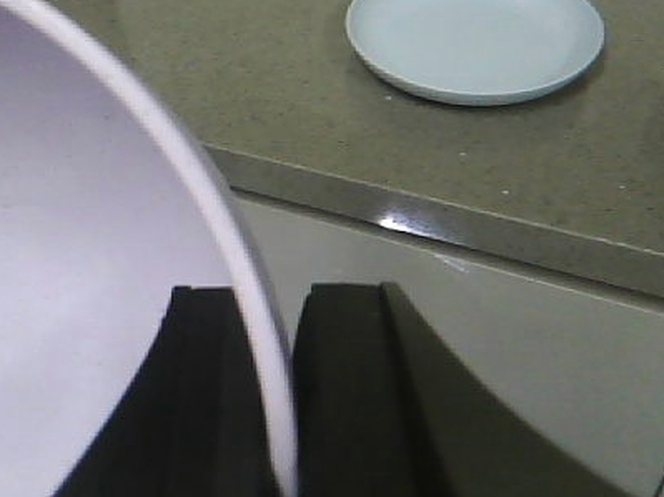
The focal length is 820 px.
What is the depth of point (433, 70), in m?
0.717
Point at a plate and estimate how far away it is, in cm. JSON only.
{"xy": [456, 32], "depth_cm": 75.8}
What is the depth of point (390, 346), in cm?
9.9
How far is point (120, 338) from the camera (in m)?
0.151
